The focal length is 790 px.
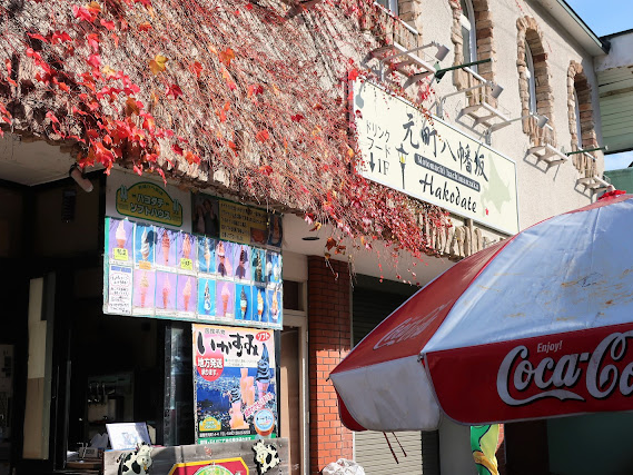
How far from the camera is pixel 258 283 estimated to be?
23.1 ft

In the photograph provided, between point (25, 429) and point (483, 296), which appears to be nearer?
point (483, 296)

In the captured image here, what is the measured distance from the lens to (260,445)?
22.0 feet

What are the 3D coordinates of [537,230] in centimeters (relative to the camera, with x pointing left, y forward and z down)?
(-113, 407, -3)

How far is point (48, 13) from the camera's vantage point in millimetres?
5202

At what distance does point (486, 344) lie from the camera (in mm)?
3362

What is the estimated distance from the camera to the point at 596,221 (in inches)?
151

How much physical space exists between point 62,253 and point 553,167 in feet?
28.7

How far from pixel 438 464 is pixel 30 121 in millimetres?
8641

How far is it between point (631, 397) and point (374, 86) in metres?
5.86

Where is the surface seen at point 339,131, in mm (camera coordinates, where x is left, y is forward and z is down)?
(-228, 7744, -1031)

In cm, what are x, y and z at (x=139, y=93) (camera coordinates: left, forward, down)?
(128, 572, -104)

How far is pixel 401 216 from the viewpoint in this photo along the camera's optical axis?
828 cm

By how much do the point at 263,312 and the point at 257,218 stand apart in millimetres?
843

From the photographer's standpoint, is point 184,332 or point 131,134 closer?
point 131,134

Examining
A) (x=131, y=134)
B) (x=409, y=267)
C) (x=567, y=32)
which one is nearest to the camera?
(x=131, y=134)

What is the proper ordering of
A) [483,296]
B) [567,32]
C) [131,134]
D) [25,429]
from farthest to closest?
[567,32], [25,429], [131,134], [483,296]

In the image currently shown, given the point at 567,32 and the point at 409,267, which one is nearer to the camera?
the point at 409,267

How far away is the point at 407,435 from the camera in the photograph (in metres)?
10.9

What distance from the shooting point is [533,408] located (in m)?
3.27

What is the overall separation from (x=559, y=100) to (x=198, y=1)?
8.88 meters

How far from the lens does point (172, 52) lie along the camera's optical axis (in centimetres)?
610

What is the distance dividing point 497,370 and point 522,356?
0.12m
